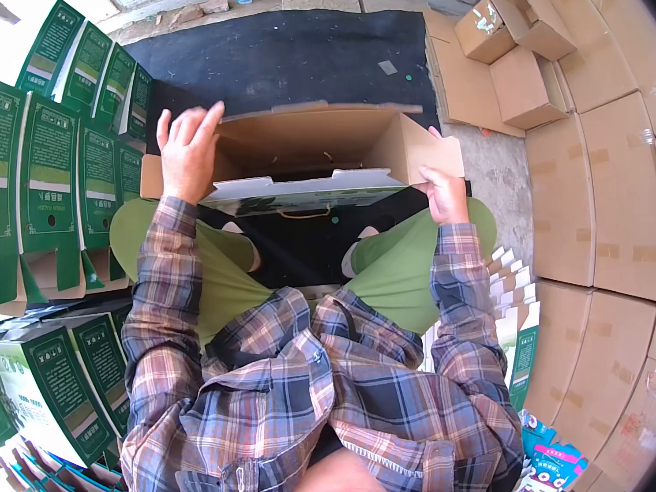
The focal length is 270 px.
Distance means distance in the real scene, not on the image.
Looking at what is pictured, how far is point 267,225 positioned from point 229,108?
0.407 meters

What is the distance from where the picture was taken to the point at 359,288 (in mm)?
474

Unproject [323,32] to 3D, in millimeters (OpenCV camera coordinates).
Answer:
(7, -732, 719)

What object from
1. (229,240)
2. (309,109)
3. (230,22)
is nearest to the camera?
(309,109)

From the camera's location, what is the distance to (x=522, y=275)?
0.798 meters

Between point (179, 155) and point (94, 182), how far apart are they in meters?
0.268

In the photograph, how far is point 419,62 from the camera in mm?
779

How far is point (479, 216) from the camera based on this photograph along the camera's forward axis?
0.415 metres

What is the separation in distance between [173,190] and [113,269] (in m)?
0.276

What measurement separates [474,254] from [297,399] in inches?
11.78

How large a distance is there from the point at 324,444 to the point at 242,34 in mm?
1065

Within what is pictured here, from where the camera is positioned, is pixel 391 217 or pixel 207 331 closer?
pixel 207 331

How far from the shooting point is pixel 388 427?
0.188 metres

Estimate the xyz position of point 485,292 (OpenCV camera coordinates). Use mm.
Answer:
(231, 67, 343)

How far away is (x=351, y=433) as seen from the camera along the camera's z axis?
0.166 metres

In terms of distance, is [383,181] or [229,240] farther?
[229,240]

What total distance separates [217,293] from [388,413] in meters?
0.315

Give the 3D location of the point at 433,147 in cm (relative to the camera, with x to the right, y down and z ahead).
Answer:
(16.8, -15.0, 38.0)

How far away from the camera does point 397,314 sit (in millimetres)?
457

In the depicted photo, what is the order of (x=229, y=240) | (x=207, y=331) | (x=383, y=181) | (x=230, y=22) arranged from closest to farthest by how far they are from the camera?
(x=383, y=181) → (x=207, y=331) → (x=229, y=240) → (x=230, y=22)

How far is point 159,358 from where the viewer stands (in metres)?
0.247

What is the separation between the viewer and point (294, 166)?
2.294 feet

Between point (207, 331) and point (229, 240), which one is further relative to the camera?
point (229, 240)
